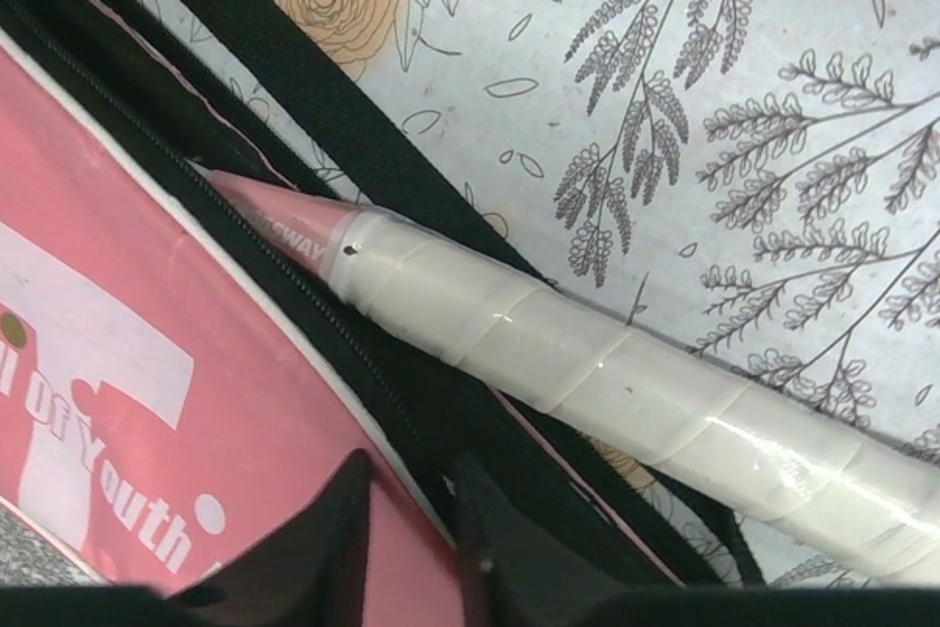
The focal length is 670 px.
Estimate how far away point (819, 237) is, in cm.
14.9
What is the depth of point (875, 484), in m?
0.132
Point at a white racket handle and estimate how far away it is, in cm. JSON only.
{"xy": [918, 528], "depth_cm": 13.0}
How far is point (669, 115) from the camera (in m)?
0.154
